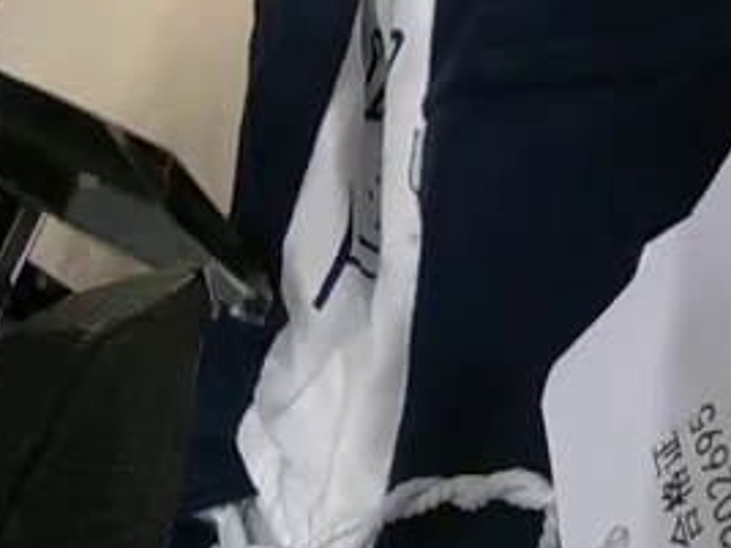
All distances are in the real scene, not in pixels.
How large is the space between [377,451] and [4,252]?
0.316ft

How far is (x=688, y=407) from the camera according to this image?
102 mm

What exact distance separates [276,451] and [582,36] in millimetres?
84

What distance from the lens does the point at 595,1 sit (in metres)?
0.13

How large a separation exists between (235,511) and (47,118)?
75 millimetres

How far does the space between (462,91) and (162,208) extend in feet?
0.20

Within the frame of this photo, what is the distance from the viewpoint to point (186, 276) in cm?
10.0

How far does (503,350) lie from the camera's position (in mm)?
129

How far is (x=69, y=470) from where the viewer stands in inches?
2.82

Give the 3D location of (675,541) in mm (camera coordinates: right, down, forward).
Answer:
(29, 25, 98)

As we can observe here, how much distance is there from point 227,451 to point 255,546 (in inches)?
0.73

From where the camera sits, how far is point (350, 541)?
0.15 metres

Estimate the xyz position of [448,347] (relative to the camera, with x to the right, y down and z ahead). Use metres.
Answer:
(0.011, 0.009, 0.135)

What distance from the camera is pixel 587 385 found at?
116 mm

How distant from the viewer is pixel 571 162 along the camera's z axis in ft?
0.42

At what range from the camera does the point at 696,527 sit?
9.6 centimetres

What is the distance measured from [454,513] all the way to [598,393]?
0.084ft

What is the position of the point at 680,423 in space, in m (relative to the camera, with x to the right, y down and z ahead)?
(0.030, 0.014, 0.102)
